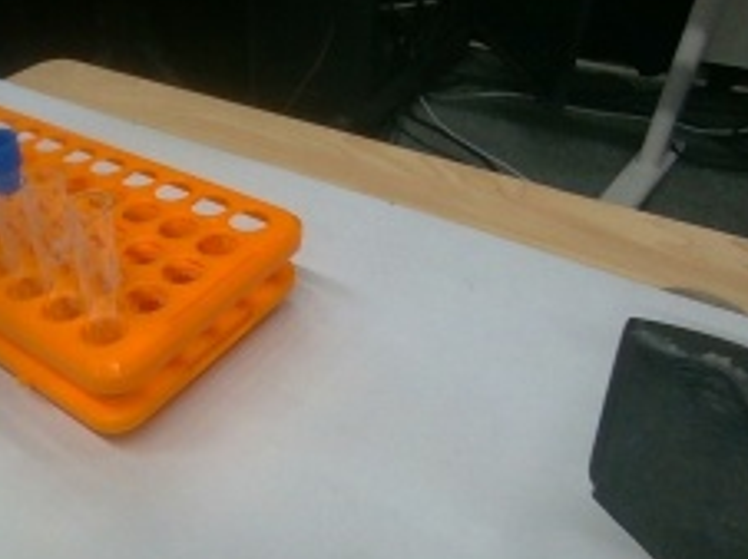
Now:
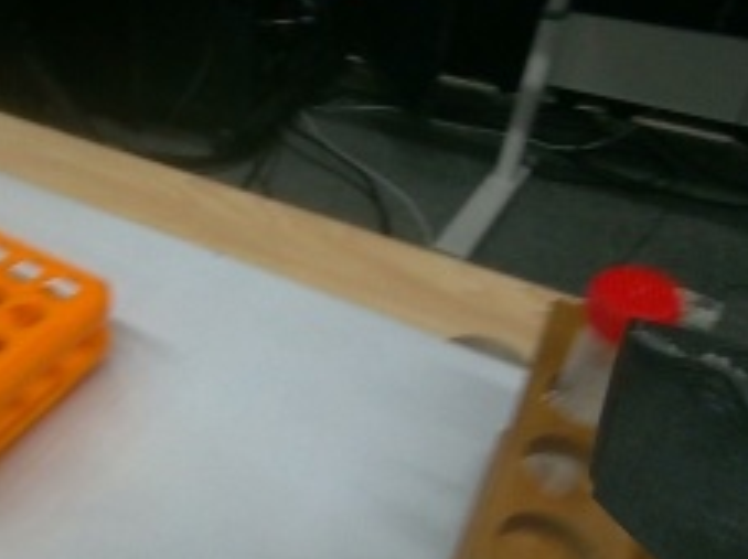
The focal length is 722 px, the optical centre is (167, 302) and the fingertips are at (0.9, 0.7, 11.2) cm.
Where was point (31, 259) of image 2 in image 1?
[215, 195]
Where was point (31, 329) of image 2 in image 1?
[222, 260]
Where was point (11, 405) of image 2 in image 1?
[206, 333]
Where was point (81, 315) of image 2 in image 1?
[270, 249]
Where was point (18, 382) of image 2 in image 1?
[211, 311]
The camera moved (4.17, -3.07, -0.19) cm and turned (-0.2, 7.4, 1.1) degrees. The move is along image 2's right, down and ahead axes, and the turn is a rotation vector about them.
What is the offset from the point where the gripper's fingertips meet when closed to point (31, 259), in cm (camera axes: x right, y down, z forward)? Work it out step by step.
Same point in image 1: (215, 195)
Lens distortion: small
Without the rotation = (215, 195) rotated by (0.2, -7.4, -1.1) degrees = (120, 192)
Disparity in x = 120 - 31 = 89 px
Pixels from centre = 120 - 167 = -47 px
Depth = (focal length * move right - pixels from centre * move ahead) / disparity = (722 * 4.17 - (-47) * (-0.19)) / 89 = (3010.74 - 8.93) / 89 = 3001.81 / 89 = 33.7 cm
Right of the camera = (x - centre x) * depth / focal length = (31 - 167) * 33.7 / 722 = -6.3 cm
Down from the camera = (y - centre y) * depth / focal length = (259 - 302) * 33.7 / 722 = -2.0 cm
Offset = (right, down, depth) - fingertips = (-6.3, -2.0, 33.7) - (0.9, 0.7, 11.2) = (-7.2, -2.7, 22.5) cm
Between the fingers? no
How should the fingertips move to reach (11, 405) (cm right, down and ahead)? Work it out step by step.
Same point in image 1: (206, 333)
Lens distortion: small
Without the rotation = (206, 333) rotated by (0.2, -7.4, -1.1) degrees = (113, 331)
Disparity in x = 113 - 11 = 102 px
Pixels from centre = 113 - 167 = -54 px
Depth = (focal length * move right - pixels from centre * move ahead) / disparity = (722 * 4.17 - (-54) * (-0.19)) / 102 = (3010.74 - 10.26) / 102 = 3000.48 / 102 = 29.4 cm
Right of the camera = (x - centre x) * depth / focal length = (11 - 167) * 29.4 / 722 = -6.4 cm
Down from the camera = (y - centre y) * depth / focal length = (405 - 302) * 29.4 / 722 = 4.2 cm
Offset = (right, down, depth) - fingertips = (-6.4, 4.2, 29.4) - (0.9, 0.7, 11.2) = (-7.3, 3.5, 18.2) cm
Between the fingers? no
